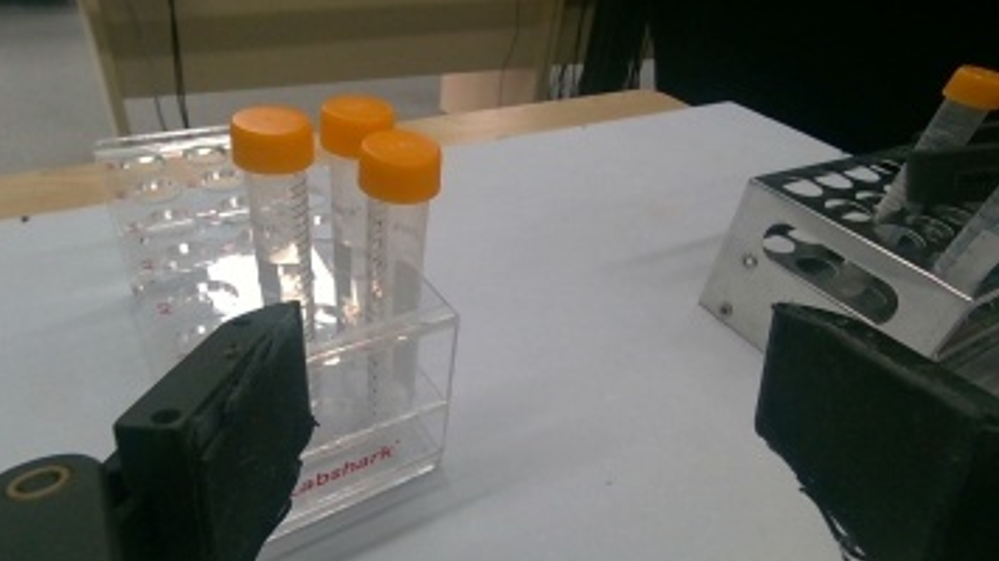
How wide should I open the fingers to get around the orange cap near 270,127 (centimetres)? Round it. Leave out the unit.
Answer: 2
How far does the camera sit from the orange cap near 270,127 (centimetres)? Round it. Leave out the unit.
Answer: 15
